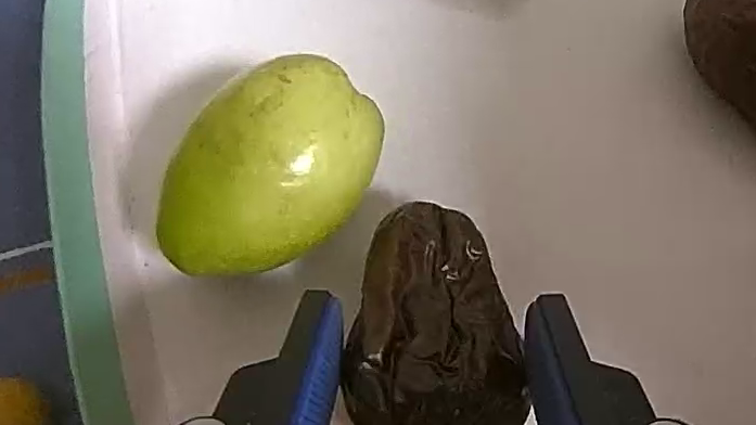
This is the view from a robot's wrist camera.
1. Tap the wrinkled dark avocado on its side farthest from the green mango. Does it scoot right or left as the camera sees it?
(a) right (b) left
b
2. Which direction, as seen by the camera, would carry the dull yellow fruit @ (3, 419) away from the green mango rather than toward it: right or left?
(a) left (b) right
a
3. Using only one horizontal arrow key, which one, left or right, walks a crosshair from the dull yellow fruit @ (3, 419) onto the wrinkled dark avocado?
(a) left (b) right
b
